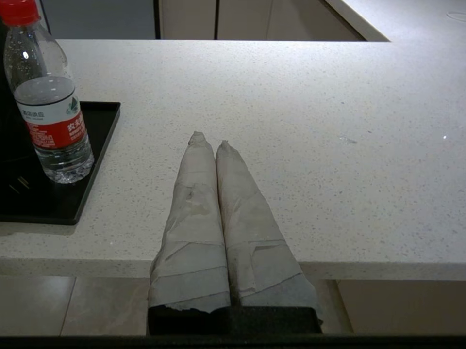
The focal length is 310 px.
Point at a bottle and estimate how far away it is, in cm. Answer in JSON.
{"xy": [42, 86], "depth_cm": 31.5}
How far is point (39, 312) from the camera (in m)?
1.078
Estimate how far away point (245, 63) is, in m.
0.665
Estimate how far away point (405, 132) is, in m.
0.491
